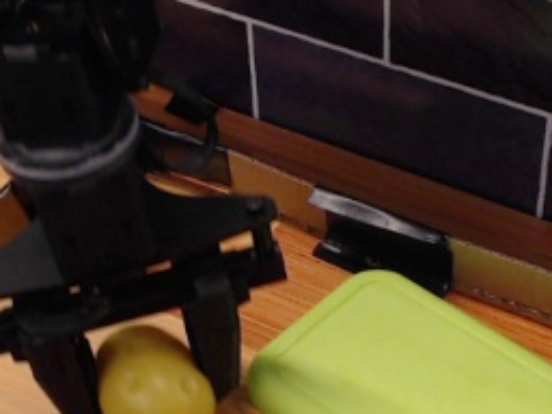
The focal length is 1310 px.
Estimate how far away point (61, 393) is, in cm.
41.1
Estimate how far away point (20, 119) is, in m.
0.35
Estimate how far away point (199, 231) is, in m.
0.39
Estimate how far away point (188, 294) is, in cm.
40.0
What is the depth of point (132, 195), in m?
0.37
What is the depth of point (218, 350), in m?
0.41
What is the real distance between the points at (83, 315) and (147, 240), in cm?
3.9
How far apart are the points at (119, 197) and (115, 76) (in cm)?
3.6
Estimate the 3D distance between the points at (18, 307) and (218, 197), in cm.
6.9
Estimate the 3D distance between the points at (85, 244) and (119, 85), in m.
0.05
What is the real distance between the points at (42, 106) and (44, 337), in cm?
8.0
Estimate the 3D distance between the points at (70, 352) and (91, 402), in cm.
2.5
